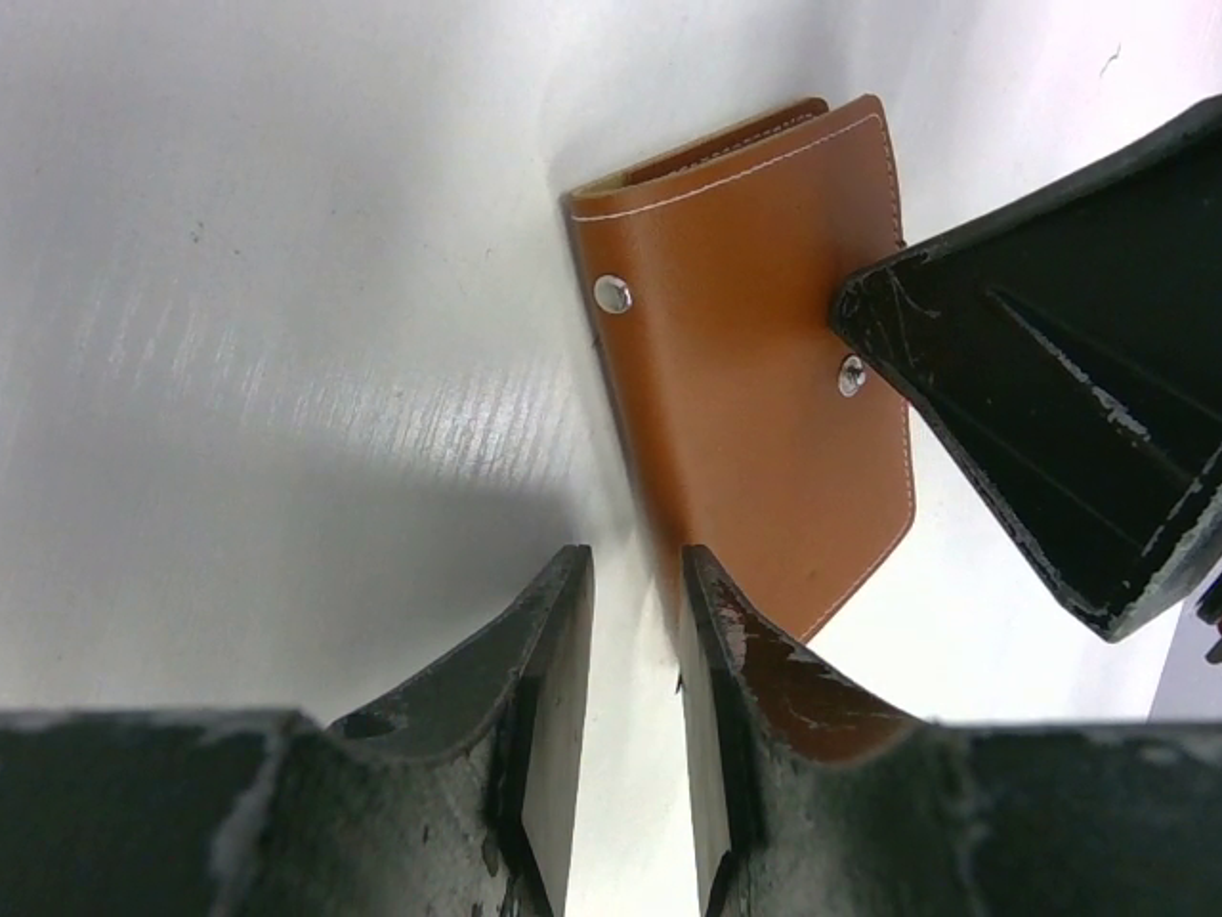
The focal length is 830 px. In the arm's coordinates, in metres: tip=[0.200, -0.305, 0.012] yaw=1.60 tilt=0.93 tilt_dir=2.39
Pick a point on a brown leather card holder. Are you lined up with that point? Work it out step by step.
Brown leather card holder: at (724, 234)
Going straight down, the gripper lands at: (594, 550)
Error right in the picture ≈ 0.017 m
Error up in the picture ≈ 0.058 m
Picture right, in the arm's axes = (cos(yaw), sin(yaw)) = (cos(1.60), sin(1.60)) = (-0.029, 1.000)
Picture up, in the arm's axes = (-sin(yaw), cos(yaw)) = (-1.000, -0.029)
Move = error right × picture right + error up × picture up = 0.017 × (-0.029, 1.000) + 0.058 × (-1.000, -0.029) = (-0.058, 0.015) m
Goal = tip + move = (0.200, -0.305) + (-0.058, 0.015) = (0.142, -0.290) m
Distance to move = √((-0.058)² + 0.015²) = 0.060 m
Lined up (within 0.02 m)? 0.060 ≥ 0.02, so no
